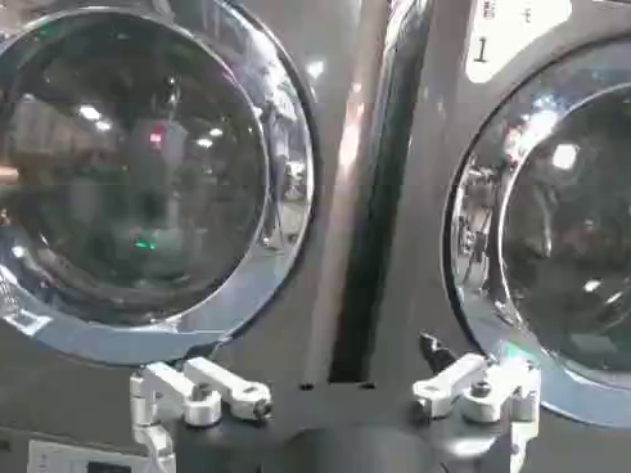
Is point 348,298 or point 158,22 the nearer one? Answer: point 158,22
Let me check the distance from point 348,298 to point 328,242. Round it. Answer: 11 centimeters
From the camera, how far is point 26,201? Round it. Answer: 66 centimeters
